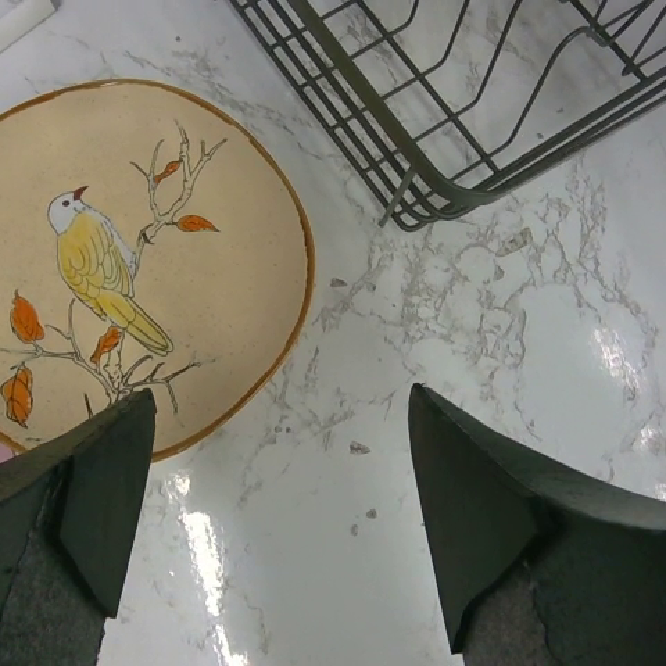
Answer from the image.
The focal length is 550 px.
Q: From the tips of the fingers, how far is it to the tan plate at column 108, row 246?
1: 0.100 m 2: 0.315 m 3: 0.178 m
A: 3
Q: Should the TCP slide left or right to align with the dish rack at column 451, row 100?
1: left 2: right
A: 2
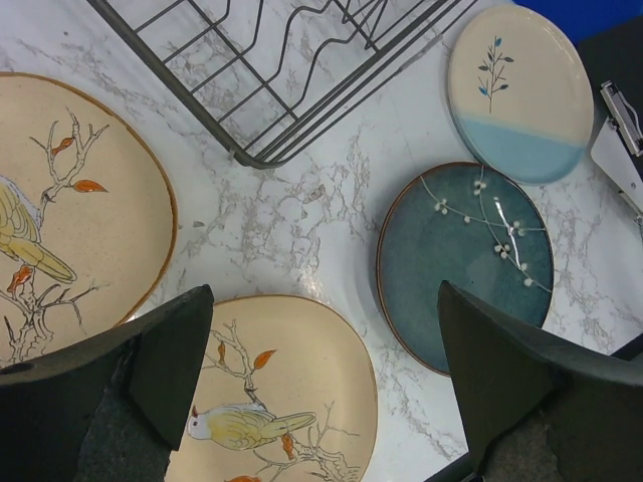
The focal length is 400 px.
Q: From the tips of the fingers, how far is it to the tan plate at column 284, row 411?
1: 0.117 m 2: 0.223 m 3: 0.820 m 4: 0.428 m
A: 2
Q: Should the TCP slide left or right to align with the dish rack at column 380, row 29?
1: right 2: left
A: 1
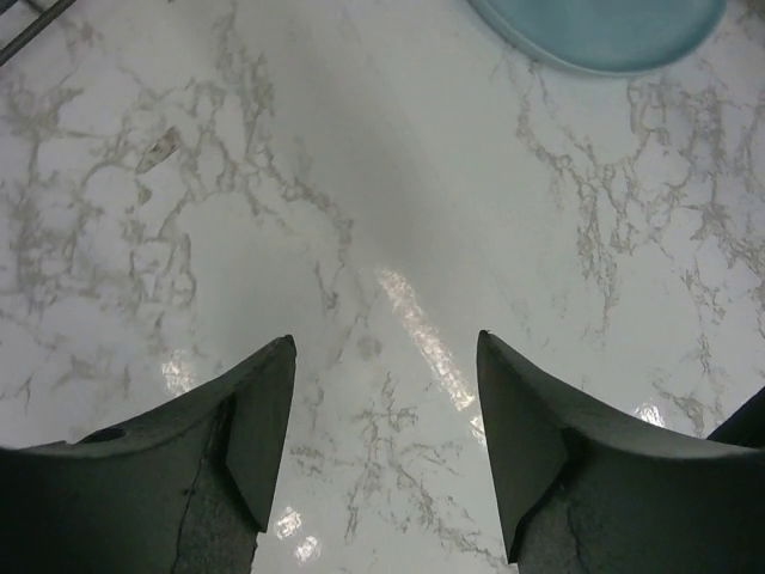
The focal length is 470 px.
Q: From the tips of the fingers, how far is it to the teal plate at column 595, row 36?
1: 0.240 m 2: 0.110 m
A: 1
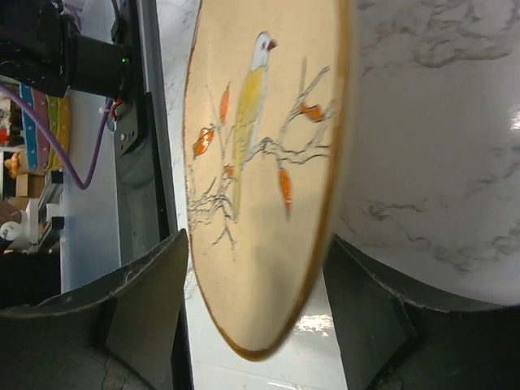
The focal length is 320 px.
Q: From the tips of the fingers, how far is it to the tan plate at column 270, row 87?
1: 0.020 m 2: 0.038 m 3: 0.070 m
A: 3
